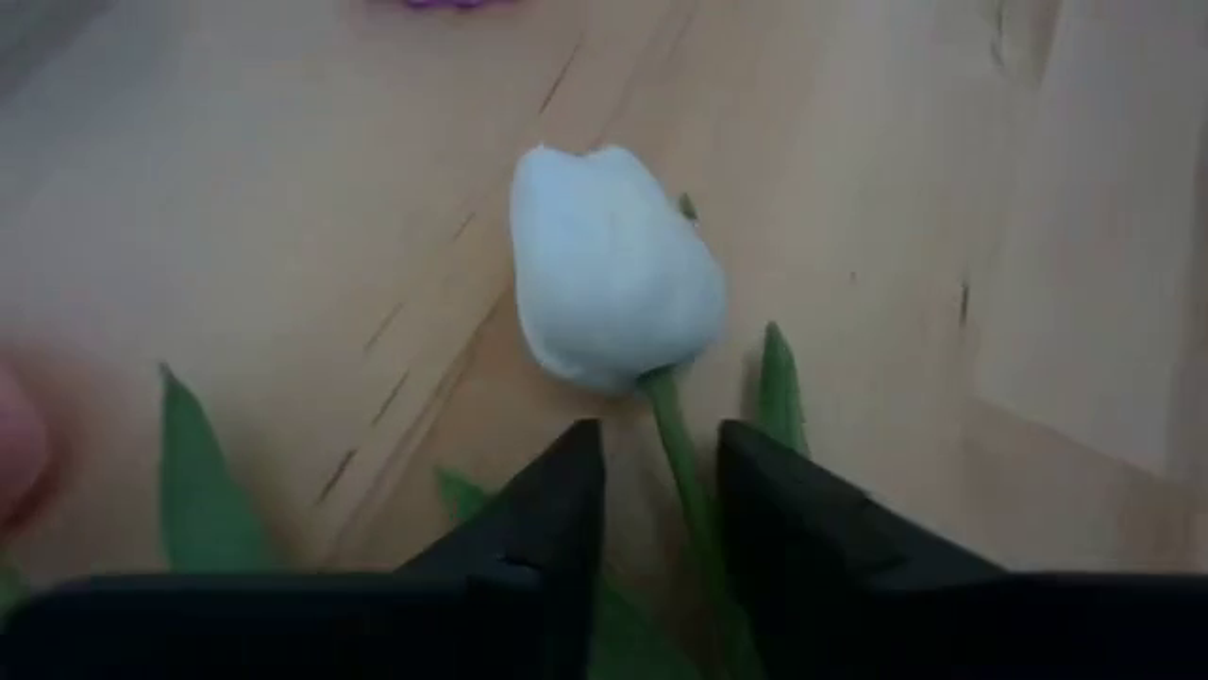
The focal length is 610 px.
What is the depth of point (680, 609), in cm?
9.6
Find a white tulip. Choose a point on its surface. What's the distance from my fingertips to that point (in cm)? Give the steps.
Where the fingertips would meet: at (664, 452), depth ≈ 11.0 cm
White tulip: at (614, 267), depth ≈ 9.2 cm
Ahead = object depth − fingertip depth = 9.2 − 11.0 = -1.8 cm
Right of the fingertips ≈ -0.9 cm
Down from the fingertips ≈ -3.1 cm
Total distance = √(ahead² + right² + down²) = √((-1.8)² + (-0.9)² + (-3.1)²) = 3.7 cm
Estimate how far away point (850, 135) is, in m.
0.14
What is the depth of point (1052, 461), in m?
0.11
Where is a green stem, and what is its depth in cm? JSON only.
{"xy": [680, 454], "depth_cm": 10.3}
